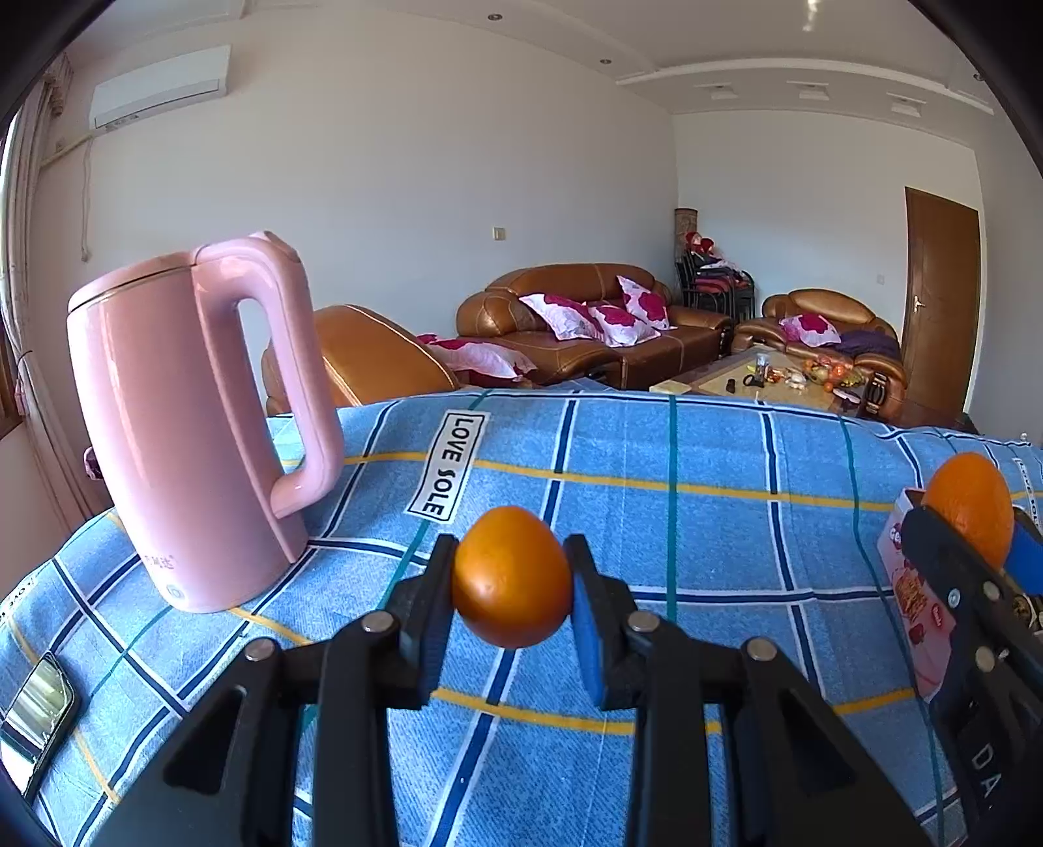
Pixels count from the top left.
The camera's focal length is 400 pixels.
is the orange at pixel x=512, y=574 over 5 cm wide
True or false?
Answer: False.
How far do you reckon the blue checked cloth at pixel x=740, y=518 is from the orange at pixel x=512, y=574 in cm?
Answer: Around 20.0 cm.
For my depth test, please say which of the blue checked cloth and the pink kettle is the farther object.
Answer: The blue checked cloth.
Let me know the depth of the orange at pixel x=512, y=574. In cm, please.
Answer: Around 9.5 cm.
